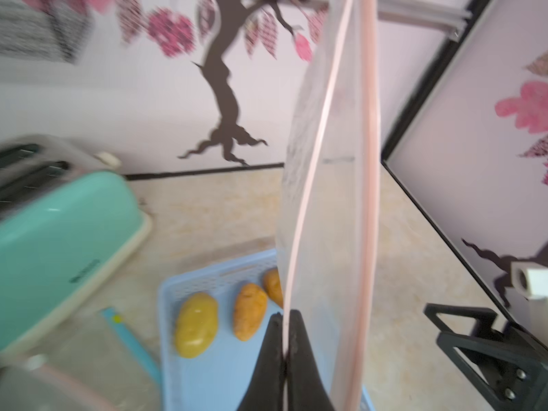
Pick the farther one: point (289, 385) or point (161, 312). Answer in a sentence. I think point (161, 312).
What's the z-distance of point (125, 272) from the camera? Answer in a sentence. Its depth is about 0.448 m.
Measure the straight-line distance from point (474, 87) to point (161, 312). Tell me briefly. 0.884 m or so.
Give me the range from the camera to point (380, 307). Answer in a sentence. I'd say 0.500 m.
Point (140, 213) is how far from the camera? Tell me briefly. 0.469 m or so.
How far into the scene is point (510, 100), counting from the camera? Tell me briefly. 0.532 m, roughly.
Can you tell how far point (474, 87) is from the camera? Answer in a sentence. I'd say 0.601 m.
Determine the distance from point (289, 385) to point (125, 272). Answer in a sentence. They're about 0.480 m apart.
